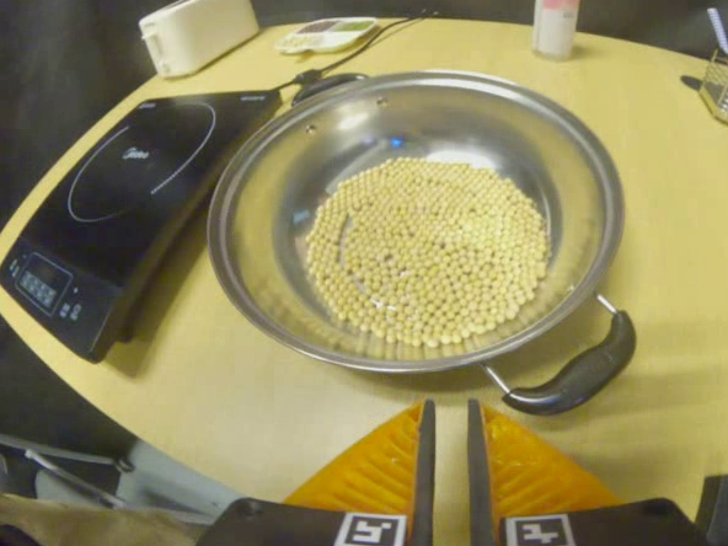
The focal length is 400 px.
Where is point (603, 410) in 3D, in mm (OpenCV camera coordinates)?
(136, 97, 190)

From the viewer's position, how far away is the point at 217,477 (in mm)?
214

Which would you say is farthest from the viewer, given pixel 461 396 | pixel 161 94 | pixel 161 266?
pixel 161 94

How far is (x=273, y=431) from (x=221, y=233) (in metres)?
0.141

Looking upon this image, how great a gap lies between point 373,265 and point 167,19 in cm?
62.2

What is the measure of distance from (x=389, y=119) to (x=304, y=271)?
16.5cm

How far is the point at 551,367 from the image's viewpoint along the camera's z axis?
8.45 inches

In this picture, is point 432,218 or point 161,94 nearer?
point 432,218

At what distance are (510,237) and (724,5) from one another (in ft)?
2.193

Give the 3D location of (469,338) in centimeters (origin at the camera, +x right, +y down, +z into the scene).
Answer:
(6.2, 4.6, 22.9)

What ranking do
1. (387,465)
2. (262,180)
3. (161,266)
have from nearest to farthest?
(387,465), (262,180), (161,266)

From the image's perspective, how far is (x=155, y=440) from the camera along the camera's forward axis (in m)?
0.234

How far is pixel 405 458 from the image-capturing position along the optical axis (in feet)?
0.345

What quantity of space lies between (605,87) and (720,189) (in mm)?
225

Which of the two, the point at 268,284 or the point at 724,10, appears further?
the point at 724,10

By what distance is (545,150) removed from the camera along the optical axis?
0.868 feet

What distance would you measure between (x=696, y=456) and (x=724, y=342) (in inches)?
3.80

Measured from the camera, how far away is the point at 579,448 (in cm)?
18.2

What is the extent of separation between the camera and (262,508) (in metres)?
0.075

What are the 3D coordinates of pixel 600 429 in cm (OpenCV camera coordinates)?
(13.1, 10.9, 18.4)

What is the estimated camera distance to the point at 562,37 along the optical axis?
399mm

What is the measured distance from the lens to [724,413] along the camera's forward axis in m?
0.159

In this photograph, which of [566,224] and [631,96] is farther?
[631,96]
